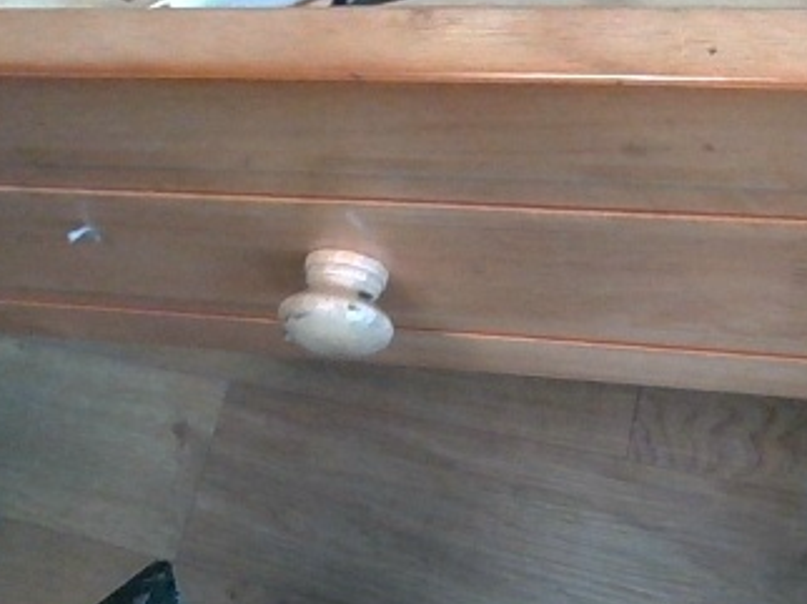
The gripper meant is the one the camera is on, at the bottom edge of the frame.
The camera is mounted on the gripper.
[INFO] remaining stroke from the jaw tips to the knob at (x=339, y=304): 11 centimetres
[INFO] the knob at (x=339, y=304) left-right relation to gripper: left
